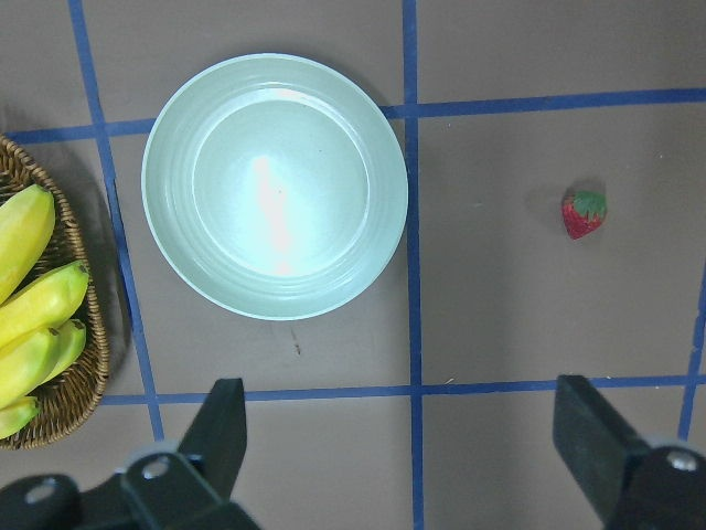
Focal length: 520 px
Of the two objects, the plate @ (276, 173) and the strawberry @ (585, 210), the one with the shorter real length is the strawberry.
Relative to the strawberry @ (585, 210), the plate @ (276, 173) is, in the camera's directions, 0.228 m to the left, 0.029 m up and 0.015 m forward.
